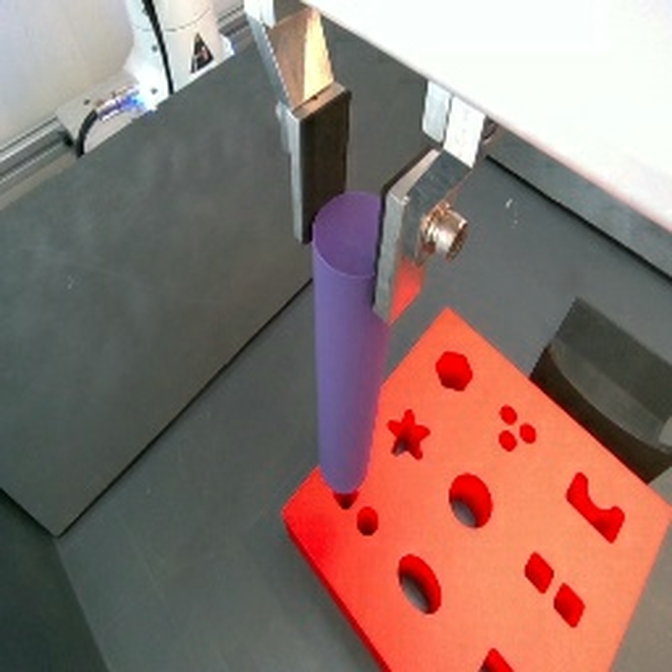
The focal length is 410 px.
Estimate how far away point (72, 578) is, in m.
0.37
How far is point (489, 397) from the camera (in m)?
0.38
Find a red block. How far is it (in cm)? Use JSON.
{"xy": [500, 526], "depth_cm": 33.1}
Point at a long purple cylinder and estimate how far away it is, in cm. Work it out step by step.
Position in the image: (345, 355)
Edges: (315, 348), (386, 346)
Size in pixels = √((386 - 315)² + (348 - 346)²) = 71 px
Physical size ≈ 3.1 cm
Distance from the camera = focal length · physical size / size in pixels = 410 · 3.1 / 71 = 17.9 cm
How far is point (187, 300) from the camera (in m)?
0.43
